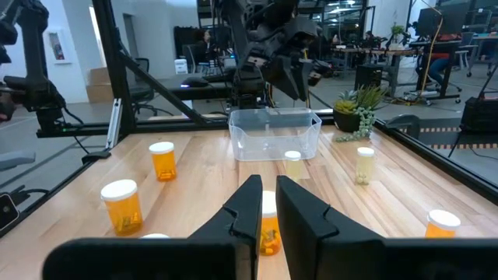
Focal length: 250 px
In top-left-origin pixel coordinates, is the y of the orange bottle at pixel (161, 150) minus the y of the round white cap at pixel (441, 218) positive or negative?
negative
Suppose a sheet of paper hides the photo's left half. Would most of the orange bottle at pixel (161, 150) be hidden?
yes
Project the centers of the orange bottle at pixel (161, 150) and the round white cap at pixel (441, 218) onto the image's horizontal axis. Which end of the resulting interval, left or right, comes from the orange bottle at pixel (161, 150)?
left
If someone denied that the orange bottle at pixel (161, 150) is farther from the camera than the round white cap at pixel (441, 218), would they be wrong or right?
wrong
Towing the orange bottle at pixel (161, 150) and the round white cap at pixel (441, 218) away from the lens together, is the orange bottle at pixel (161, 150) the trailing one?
no
